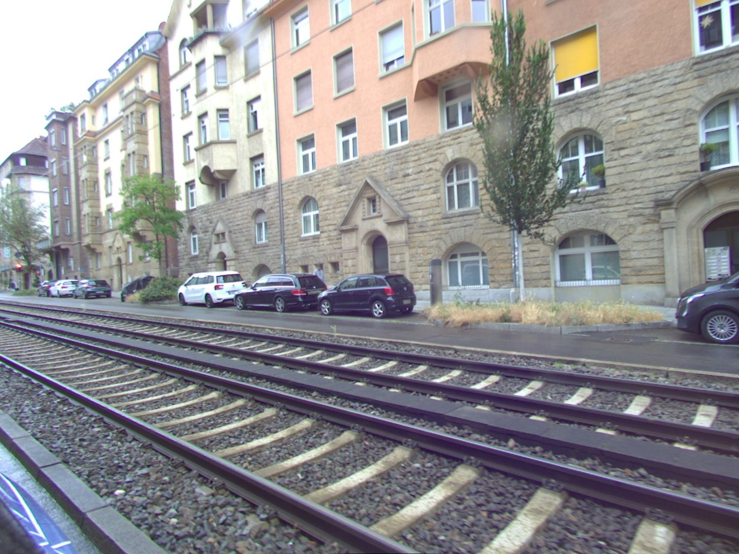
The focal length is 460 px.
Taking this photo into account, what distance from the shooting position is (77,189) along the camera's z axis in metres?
50.8

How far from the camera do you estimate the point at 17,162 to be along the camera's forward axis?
70.4 m

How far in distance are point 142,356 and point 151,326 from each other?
20.2 feet

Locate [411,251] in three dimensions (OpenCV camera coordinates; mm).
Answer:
(1825, -1051, 19660)

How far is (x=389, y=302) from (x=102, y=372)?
328 inches

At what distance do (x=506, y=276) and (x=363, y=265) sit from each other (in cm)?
730

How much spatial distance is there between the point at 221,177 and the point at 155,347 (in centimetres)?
2135

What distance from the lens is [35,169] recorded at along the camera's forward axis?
71.2m

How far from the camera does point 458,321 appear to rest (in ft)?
41.2

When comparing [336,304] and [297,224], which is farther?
[297,224]

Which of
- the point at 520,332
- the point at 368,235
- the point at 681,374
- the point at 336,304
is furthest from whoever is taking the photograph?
the point at 368,235

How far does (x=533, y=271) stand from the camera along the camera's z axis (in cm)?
1598

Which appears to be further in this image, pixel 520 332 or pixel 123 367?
pixel 520 332

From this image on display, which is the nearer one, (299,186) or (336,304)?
(336,304)

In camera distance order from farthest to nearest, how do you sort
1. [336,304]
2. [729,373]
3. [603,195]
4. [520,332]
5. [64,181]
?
[64,181] > [336,304] > [603,195] > [520,332] > [729,373]

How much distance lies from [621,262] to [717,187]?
326 cm

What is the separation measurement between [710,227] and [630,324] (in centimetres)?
493

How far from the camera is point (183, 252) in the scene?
112ft

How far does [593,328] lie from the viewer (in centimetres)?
1061

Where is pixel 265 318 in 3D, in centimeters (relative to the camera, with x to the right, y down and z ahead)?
(-381, 151, 1724)

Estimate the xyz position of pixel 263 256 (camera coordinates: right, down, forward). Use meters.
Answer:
(-6.20, -1.18, 27.27)

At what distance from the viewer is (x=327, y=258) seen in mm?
23338

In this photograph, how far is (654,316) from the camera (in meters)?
10.8
